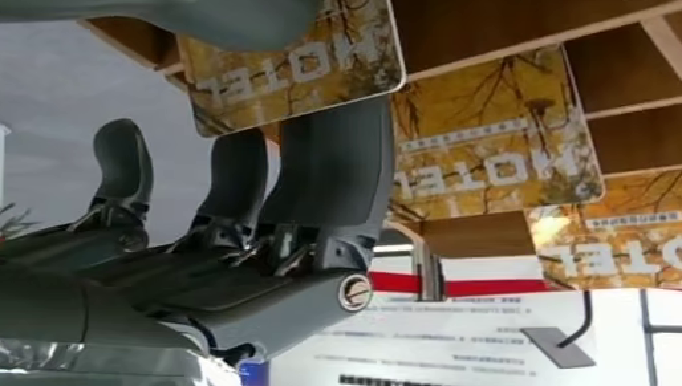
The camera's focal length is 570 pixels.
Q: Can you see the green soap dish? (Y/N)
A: N
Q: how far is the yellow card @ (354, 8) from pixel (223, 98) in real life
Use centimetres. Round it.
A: 4
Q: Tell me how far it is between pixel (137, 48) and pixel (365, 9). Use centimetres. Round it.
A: 6
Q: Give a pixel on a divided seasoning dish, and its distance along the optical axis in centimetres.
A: divided seasoning dish not visible
